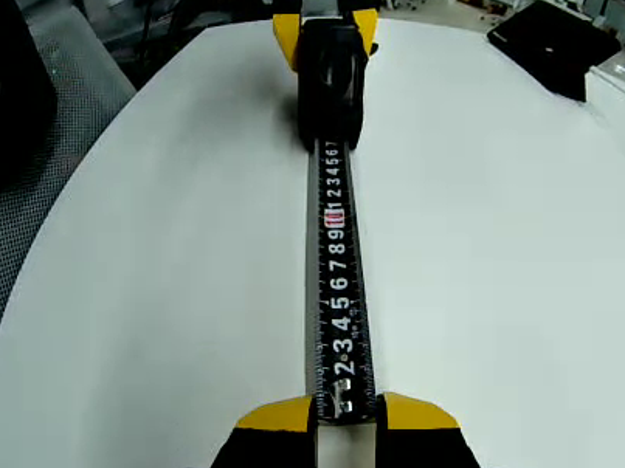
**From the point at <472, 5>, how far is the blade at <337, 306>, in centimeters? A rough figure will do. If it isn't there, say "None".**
approx. 529 cm

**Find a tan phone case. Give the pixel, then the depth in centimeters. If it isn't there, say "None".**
None

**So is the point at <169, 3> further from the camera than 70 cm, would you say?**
yes

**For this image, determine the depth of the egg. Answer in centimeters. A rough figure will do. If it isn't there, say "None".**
None

